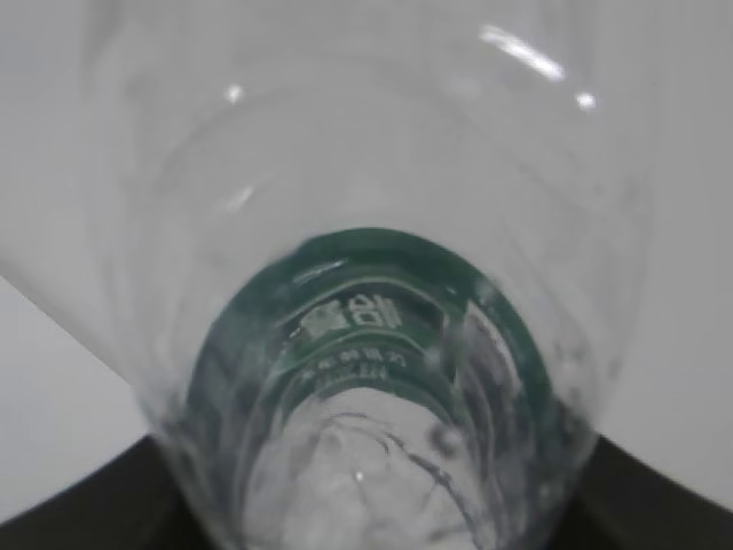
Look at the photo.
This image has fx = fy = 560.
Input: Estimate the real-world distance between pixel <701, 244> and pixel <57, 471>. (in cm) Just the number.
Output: 47.4
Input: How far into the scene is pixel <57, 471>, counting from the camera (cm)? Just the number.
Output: 38.2
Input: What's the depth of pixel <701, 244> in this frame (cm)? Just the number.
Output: 40.7
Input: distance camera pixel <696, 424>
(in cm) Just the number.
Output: 42.2
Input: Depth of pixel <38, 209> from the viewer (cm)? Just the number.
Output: 50.3
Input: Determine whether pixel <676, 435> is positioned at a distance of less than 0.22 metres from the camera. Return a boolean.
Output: false
